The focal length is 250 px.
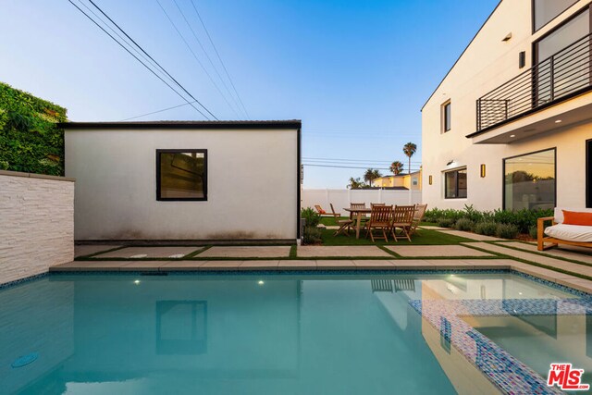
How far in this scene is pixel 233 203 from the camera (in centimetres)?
680

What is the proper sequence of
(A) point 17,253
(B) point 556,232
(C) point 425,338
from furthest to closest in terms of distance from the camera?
(B) point 556,232
(A) point 17,253
(C) point 425,338

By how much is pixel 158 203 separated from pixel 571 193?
11.1 m

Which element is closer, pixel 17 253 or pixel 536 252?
pixel 17 253

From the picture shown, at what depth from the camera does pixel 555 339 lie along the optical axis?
99.1 inches

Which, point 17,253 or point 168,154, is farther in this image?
point 168,154

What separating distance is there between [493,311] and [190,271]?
4.59 metres

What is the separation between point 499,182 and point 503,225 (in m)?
2.32

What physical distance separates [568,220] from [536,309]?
14.2 feet

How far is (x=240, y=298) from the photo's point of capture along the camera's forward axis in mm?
3664

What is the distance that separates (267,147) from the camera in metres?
6.75

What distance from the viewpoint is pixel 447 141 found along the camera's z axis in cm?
1256

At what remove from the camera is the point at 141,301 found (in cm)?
356

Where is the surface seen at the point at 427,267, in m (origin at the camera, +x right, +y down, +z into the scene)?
(2.39, 1.27, 4.57)

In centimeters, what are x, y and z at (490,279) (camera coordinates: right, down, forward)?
(332, 140, 430)

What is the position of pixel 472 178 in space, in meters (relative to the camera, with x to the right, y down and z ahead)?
(7.46, -0.82, 10.67)

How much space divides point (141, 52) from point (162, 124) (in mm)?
3146

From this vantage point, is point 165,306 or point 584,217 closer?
point 165,306

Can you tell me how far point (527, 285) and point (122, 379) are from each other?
5.46 meters

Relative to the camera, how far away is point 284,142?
672 cm

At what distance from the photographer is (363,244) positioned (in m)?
6.61

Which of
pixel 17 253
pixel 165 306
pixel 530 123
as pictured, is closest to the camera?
pixel 165 306

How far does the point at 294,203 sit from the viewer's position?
6762 mm
